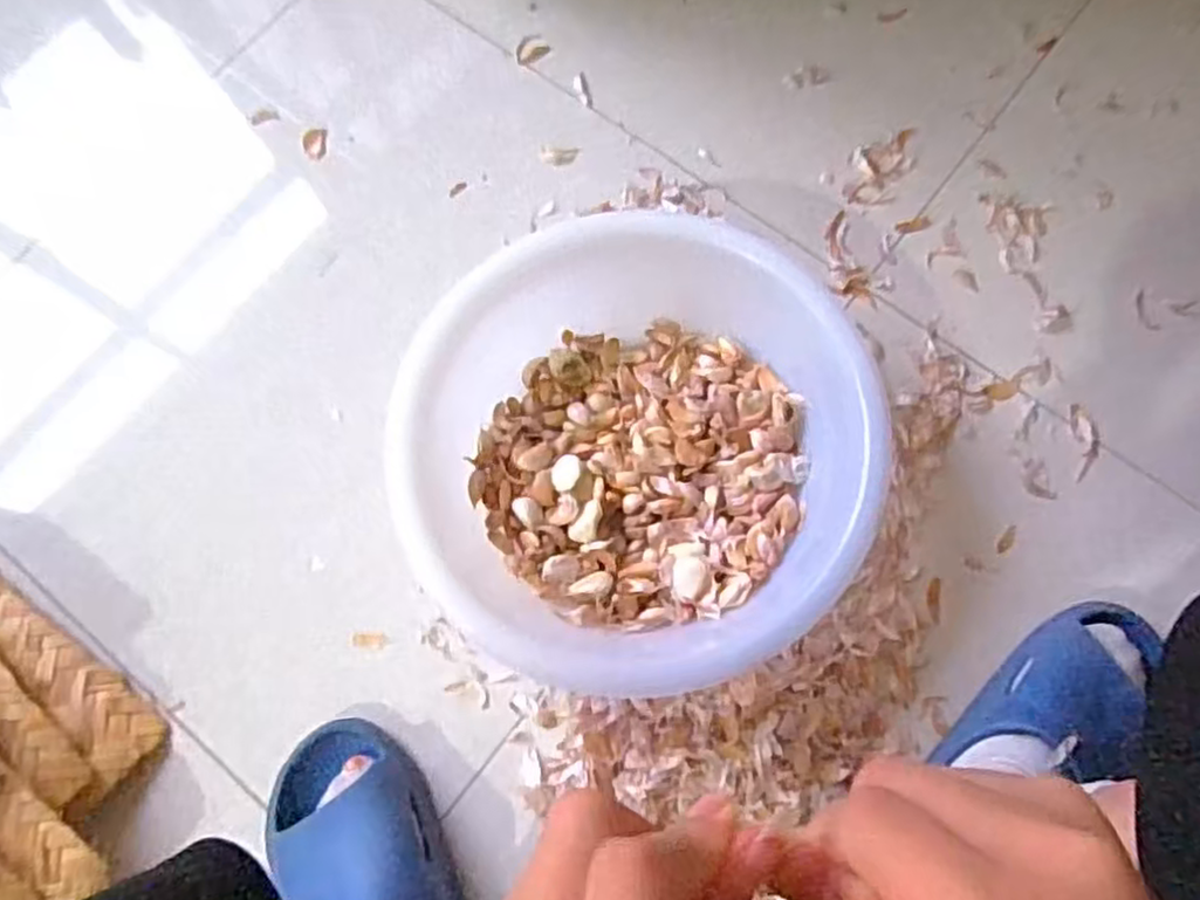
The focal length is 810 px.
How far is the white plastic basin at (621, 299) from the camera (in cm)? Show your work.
Edge pixels: (383, 452), (891, 452)
Physical size ≈ 36.9 cm
Apparent size = 891 - 383 = 508 px
Depth = focal length * physical size / apparent size = 810 * 36.9 / 508 = 58.8 cm
